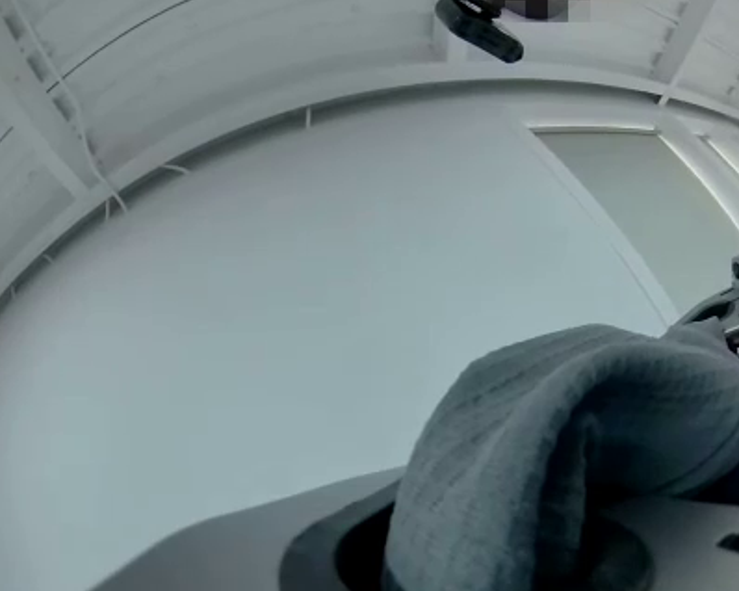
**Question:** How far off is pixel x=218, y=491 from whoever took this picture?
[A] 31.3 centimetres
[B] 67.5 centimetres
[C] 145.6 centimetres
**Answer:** [B]

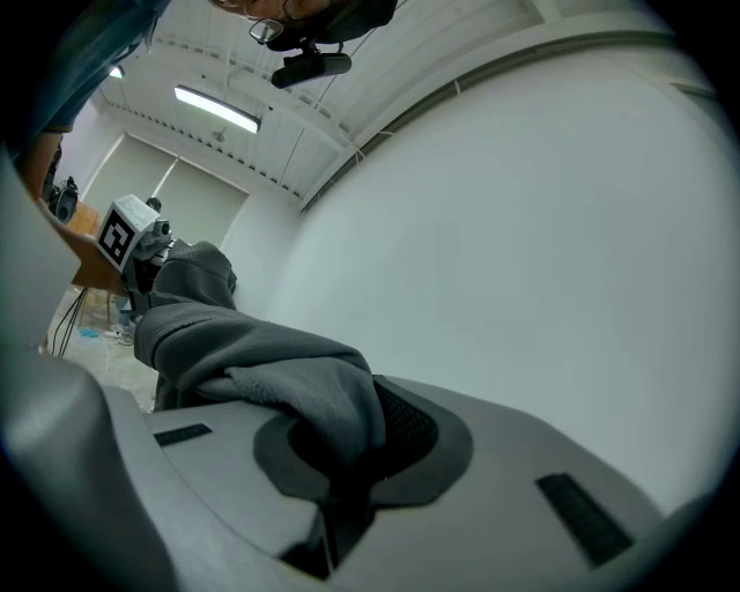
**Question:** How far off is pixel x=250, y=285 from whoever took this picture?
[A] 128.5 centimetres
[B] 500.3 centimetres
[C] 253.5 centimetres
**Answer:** [C]

